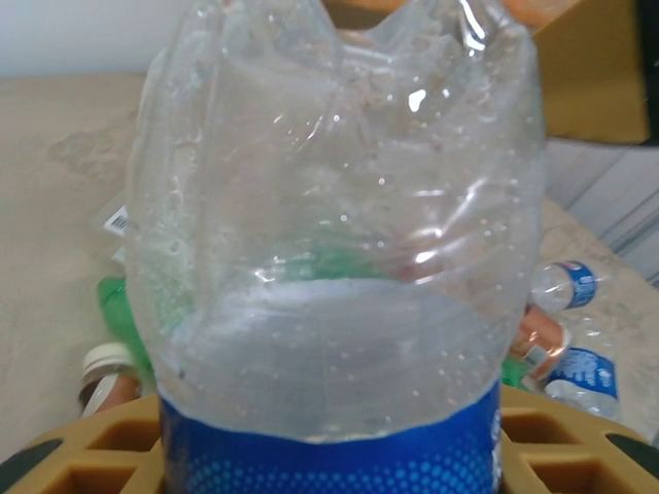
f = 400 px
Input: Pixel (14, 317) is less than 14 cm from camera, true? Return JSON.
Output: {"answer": false}
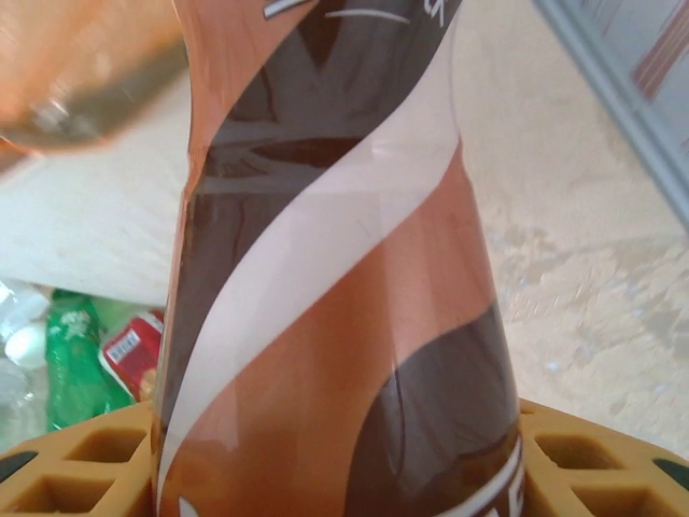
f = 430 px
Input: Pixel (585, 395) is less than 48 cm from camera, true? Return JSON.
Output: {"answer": true}
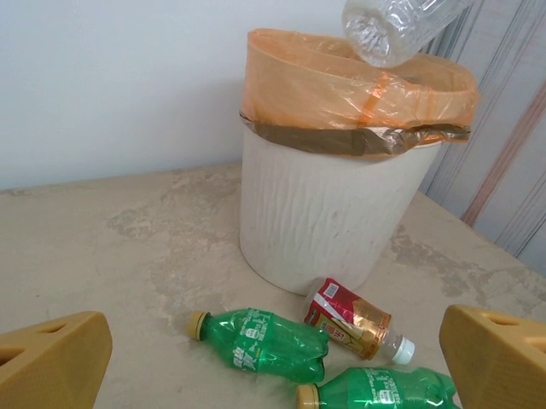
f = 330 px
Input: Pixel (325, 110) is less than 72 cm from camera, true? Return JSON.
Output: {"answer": true}
